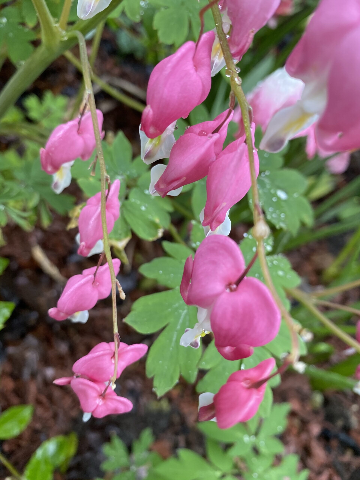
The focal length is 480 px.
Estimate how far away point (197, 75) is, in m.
0.115
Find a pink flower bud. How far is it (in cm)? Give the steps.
Location: (230, 299)
Edges: (200, 244), (256, 345)
Size in the image = sqrt((256 - 200)^2 + (345 - 244)^2) = 115 px
Real size ≈ 2.5 cm
Depth = focal length * real size / size in the image = 480 * 2.5 / 115 = 10.4 cm
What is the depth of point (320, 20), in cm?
9.9
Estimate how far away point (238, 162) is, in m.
0.112
